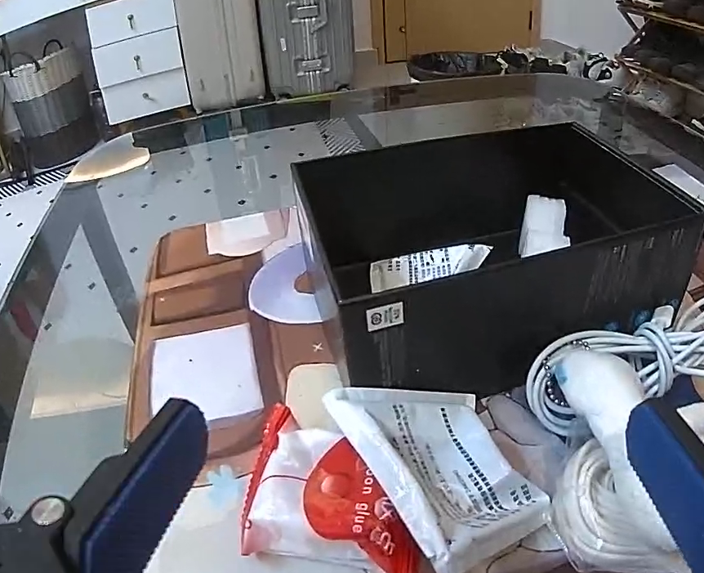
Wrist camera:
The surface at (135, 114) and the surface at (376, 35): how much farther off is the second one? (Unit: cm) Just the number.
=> 47.3
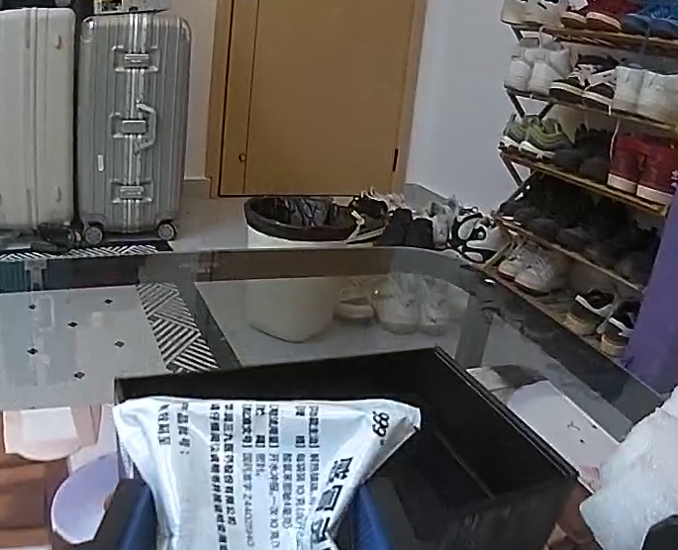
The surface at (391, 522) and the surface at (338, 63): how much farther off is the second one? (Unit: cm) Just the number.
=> 239.5
